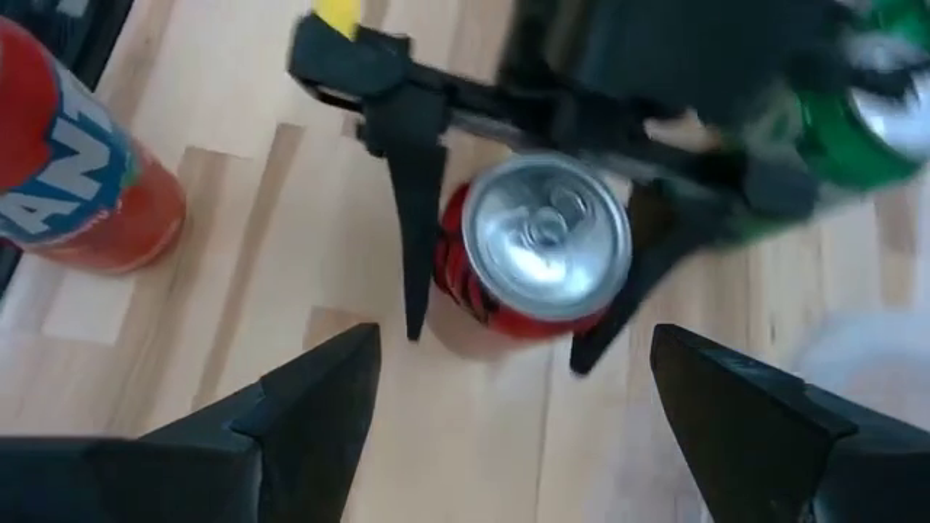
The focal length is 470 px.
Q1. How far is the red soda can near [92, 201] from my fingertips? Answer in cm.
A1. 17 centimetres

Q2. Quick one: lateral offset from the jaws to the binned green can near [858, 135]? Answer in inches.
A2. right by 6 inches

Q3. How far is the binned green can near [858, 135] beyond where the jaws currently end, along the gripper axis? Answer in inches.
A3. 4 inches

